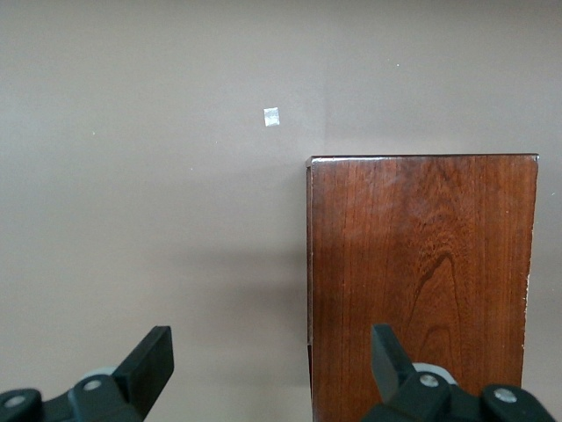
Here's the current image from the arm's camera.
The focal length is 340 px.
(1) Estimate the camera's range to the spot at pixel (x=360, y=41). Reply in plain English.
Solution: Depth: 56.4 cm.
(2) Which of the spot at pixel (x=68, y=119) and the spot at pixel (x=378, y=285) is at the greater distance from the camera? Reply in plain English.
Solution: It's the spot at pixel (x=68, y=119).
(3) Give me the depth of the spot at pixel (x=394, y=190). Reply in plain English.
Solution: 38.6 cm, roughly.
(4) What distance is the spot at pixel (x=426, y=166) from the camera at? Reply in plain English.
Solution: It's about 38.2 cm away.
